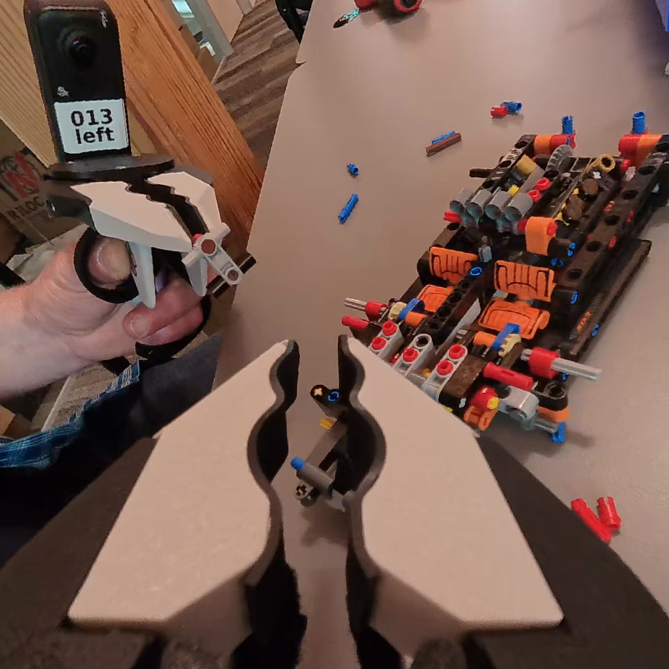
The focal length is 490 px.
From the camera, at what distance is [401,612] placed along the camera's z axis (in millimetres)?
65

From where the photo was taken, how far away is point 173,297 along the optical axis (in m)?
0.305

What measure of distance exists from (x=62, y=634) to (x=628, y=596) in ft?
0.244

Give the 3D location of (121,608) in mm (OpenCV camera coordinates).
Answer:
(-28, 36, 59)

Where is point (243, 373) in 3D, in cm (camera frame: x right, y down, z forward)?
(-2.2, 1.0, 11.3)

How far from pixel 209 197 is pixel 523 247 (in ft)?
0.492

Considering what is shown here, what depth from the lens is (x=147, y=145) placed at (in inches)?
22.69

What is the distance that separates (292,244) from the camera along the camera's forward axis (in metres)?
0.361

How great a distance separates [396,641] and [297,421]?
0.181m

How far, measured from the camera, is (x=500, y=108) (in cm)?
34.3

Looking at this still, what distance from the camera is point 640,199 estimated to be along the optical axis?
21.3 cm

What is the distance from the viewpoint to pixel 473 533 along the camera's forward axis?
73 millimetres

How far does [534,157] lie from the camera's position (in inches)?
10.80

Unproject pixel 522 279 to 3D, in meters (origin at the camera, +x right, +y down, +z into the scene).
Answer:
(0.075, -0.020, 0.203)

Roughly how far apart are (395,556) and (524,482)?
0.029 meters

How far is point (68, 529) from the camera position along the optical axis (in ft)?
0.232
